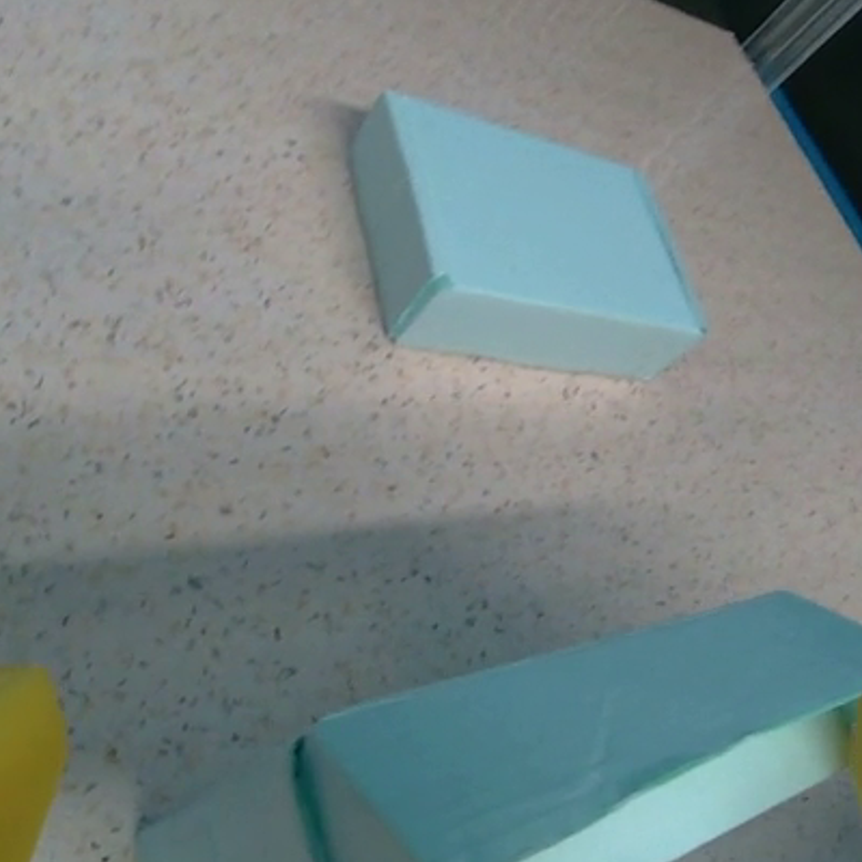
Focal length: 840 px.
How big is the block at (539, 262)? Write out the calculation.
Actual span ≈ 16.7 cm
Edges: (358, 205), (701, 314)
Apparent span = sqrt((701 - 358)^2 + (314 - 205)^2) = 360 px
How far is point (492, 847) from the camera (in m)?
0.122
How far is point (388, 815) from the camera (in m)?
0.125
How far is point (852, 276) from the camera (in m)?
0.630
